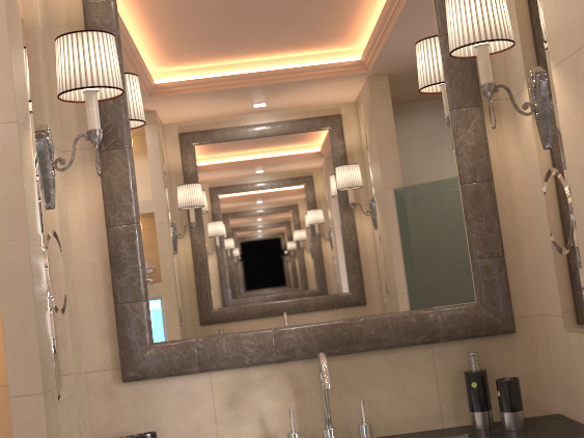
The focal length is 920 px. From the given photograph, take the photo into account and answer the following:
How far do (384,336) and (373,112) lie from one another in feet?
2.13

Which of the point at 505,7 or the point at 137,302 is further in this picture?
the point at 137,302

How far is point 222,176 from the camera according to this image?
266 centimetres

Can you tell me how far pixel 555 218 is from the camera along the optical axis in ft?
8.09

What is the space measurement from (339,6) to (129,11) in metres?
0.62

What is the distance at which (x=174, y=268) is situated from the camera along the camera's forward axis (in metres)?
2.63

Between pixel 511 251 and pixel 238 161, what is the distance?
838mm

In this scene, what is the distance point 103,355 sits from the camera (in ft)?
8.62

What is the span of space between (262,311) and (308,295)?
0.14 meters

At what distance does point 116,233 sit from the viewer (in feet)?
8.58

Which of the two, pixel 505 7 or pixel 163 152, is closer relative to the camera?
pixel 505 7

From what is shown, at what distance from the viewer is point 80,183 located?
8.73 ft

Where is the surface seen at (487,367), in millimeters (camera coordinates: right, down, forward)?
(559, 426, 2663)

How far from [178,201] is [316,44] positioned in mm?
615

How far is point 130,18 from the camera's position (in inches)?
106

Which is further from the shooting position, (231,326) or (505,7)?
(231,326)

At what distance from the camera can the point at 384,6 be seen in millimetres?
2710

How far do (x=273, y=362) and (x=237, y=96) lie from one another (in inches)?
30.5

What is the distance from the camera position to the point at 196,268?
8.64ft

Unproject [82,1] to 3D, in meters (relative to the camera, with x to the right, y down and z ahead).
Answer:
(-0.62, -0.64, 2.67)

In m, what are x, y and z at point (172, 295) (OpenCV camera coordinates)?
(-0.34, 0.22, 2.63)
